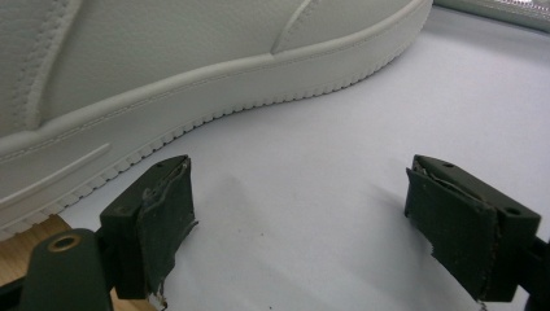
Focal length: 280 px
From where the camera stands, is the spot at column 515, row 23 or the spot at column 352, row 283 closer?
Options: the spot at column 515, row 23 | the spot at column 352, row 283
the spot at column 352, row 283

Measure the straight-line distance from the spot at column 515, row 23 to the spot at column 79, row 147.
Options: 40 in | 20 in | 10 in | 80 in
10 in

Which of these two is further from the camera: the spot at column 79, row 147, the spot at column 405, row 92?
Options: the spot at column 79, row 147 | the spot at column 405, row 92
the spot at column 405, row 92

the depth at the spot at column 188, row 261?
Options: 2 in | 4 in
4 in

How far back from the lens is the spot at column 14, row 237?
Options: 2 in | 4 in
4 in

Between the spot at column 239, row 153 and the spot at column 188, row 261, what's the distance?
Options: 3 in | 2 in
2 in

